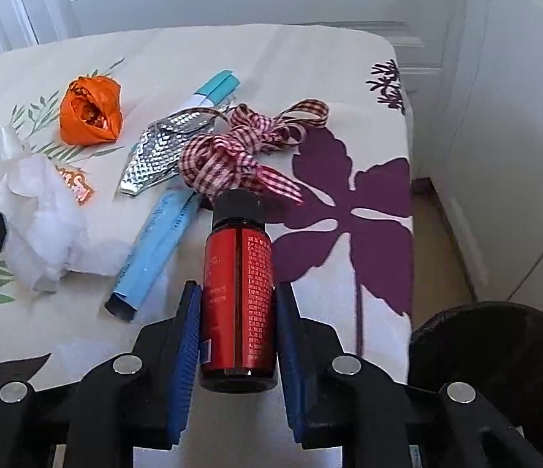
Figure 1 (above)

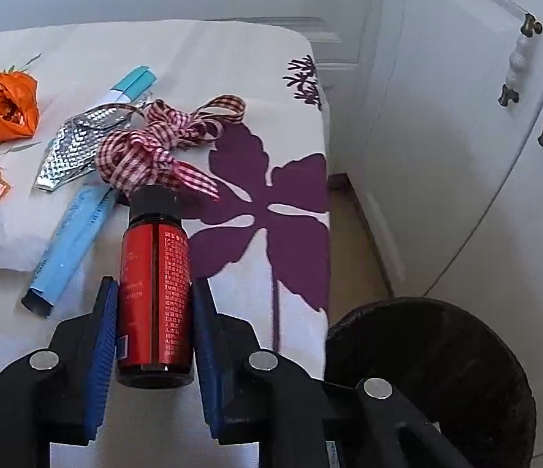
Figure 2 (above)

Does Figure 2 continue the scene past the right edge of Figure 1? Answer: yes
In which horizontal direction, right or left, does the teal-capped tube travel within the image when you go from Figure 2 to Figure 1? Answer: right
